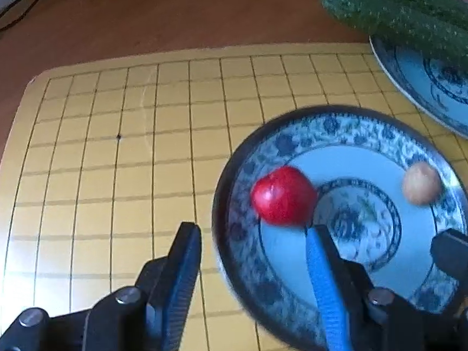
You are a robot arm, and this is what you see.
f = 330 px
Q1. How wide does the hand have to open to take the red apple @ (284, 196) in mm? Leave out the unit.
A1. 29

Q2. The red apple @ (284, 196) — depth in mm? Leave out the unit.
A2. 149

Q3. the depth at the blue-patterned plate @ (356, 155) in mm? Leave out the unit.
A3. 195

